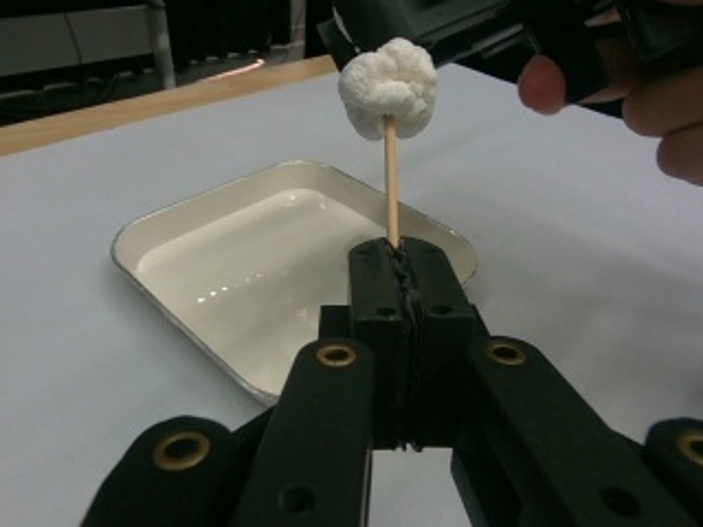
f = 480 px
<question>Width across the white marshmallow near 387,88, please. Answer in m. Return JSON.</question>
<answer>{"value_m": 0.020}</answer>
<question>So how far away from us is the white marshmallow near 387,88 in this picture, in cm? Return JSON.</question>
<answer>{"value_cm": 9.4}</answer>
